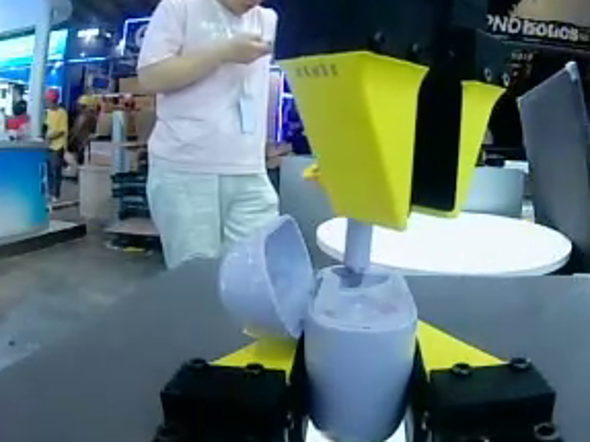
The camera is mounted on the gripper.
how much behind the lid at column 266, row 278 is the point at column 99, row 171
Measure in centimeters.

361.1 cm

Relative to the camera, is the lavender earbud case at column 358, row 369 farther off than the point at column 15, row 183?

no

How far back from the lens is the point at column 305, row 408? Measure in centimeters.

10.2 cm

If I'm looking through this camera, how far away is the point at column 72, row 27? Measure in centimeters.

532.3 cm

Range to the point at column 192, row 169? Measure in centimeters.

112.6 cm

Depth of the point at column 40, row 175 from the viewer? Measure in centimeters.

301.7 cm

